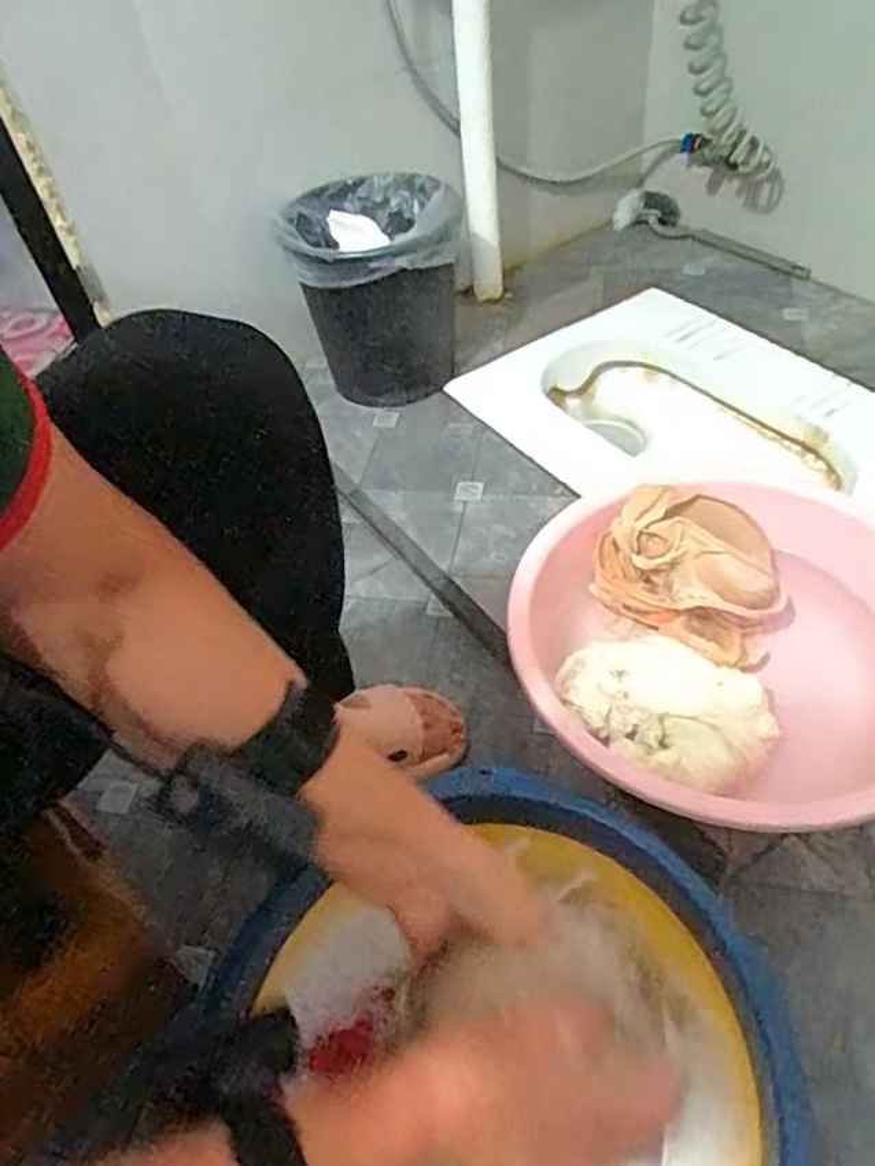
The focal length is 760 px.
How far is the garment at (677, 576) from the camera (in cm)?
71.2
